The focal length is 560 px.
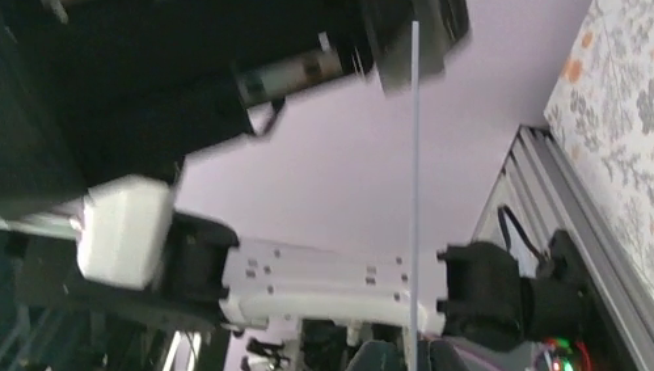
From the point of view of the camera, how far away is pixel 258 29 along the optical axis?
0.181 m

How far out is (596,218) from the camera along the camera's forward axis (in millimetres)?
535

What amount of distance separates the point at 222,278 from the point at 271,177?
350mm

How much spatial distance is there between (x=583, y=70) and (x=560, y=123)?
7.1 centimetres

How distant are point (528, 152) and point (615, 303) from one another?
0.284 metres

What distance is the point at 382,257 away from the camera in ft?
1.662

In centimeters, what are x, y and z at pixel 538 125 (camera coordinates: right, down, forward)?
(29.7, -8.4, 75.6)

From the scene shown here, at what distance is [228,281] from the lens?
18.73 inches

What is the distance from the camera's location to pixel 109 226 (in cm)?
40.4

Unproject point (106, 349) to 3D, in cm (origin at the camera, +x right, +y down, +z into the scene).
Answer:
(-206.3, 155.5, 572.6)

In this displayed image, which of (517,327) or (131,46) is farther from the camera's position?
(517,327)

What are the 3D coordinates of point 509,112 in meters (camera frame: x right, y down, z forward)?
(0.252, -0.101, 0.749)

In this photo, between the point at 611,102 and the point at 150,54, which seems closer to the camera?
the point at 150,54

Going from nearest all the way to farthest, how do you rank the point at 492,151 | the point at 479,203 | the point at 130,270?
the point at 130,270
the point at 492,151
the point at 479,203

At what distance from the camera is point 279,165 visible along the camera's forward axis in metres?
0.805

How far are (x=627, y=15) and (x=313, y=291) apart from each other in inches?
16.44

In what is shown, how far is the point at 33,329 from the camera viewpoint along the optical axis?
4812 mm

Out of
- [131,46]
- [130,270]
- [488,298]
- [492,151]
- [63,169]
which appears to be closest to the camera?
[63,169]

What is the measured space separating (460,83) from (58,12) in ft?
2.030

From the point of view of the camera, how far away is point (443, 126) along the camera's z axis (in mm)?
766

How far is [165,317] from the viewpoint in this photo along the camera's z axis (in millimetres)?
471

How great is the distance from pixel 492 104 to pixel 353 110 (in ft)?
0.622

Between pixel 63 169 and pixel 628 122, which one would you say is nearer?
pixel 63 169
